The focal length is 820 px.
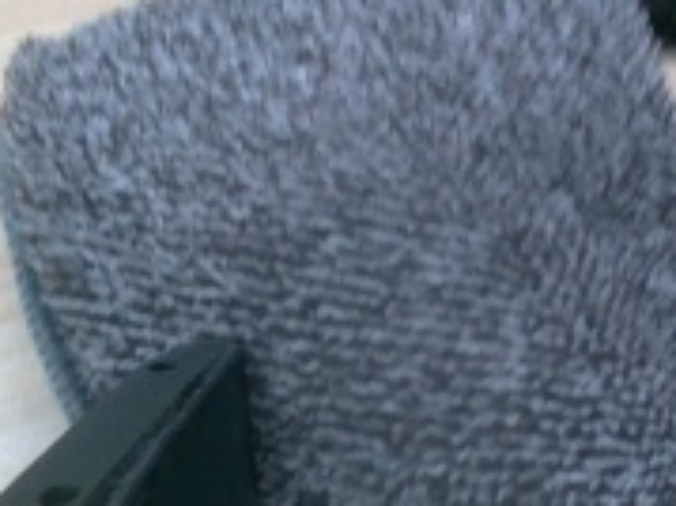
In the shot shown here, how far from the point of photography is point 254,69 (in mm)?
122

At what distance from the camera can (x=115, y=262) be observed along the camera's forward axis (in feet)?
0.350

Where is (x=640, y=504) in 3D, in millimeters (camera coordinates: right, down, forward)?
(34, 28, 86)

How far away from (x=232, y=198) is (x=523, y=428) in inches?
1.85

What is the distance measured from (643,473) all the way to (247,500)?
4.5 cm

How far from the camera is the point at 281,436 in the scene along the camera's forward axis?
0.096 metres

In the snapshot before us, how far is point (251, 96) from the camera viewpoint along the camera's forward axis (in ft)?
0.391

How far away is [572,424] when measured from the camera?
92mm

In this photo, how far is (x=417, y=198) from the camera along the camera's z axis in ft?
0.358

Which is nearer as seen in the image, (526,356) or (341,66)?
(526,356)

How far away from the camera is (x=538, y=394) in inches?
3.69

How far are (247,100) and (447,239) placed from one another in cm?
3.5

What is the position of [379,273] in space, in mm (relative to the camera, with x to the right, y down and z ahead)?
(5, 3, 103)

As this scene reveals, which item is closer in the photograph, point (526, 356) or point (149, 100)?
point (526, 356)

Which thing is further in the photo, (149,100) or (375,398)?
(149,100)

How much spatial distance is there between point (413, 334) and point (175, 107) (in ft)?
0.152

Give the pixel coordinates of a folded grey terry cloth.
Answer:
(462, 349)

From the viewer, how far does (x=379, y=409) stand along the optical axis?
9.6 centimetres
